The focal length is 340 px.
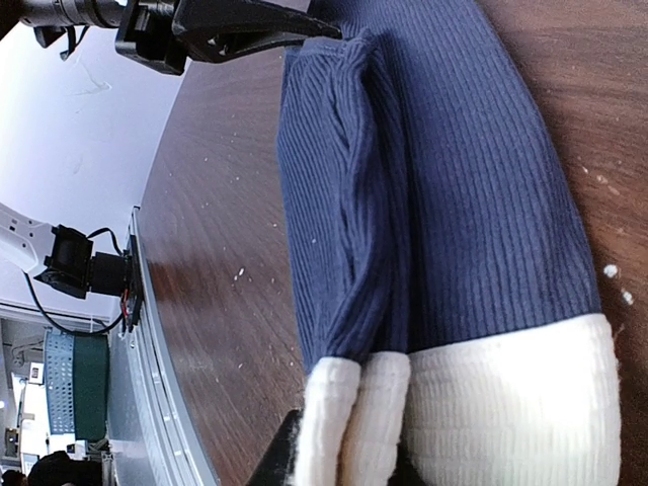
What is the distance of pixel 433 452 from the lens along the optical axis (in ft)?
0.222

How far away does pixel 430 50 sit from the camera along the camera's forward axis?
10.0 centimetres

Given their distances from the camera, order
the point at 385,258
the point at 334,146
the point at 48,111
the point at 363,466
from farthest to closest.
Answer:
the point at 48,111
the point at 334,146
the point at 385,258
the point at 363,466

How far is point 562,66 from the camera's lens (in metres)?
0.071

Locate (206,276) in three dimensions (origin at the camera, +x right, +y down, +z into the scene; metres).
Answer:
(-0.086, 0.025, 0.230)

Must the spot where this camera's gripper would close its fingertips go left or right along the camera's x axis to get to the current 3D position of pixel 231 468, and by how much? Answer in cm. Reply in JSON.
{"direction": "left", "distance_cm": 5.8}

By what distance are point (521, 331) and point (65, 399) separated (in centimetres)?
92.6

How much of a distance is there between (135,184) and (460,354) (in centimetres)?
69.7

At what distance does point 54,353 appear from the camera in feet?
1.880

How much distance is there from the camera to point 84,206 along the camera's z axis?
1.861 feet

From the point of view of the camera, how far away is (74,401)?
1.972 feet

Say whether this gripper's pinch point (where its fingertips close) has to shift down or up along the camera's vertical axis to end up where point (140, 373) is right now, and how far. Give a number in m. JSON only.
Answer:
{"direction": "down", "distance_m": 0.106}

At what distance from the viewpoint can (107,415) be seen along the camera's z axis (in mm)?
644

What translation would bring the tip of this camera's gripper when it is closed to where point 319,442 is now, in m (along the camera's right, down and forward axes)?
(-0.004, -0.014, -0.032)

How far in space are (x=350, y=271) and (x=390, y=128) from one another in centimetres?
4.8

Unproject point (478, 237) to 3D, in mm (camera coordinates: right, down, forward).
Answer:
(36, -1, 78)

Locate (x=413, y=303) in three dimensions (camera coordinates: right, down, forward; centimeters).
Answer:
(2.2, 1.7, 8.8)

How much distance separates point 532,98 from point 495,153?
0.063 ft

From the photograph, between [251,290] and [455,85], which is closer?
[455,85]

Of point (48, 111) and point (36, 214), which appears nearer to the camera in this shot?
point (48, 111)

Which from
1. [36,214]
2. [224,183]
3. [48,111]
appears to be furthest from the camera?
[36,214]

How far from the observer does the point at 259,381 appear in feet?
0.504

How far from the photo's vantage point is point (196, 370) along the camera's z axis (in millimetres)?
220

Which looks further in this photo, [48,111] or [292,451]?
[48,111]

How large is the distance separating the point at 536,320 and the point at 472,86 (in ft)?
0.215

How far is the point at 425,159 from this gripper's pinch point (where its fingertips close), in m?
0.083

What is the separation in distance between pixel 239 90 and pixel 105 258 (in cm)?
34.1
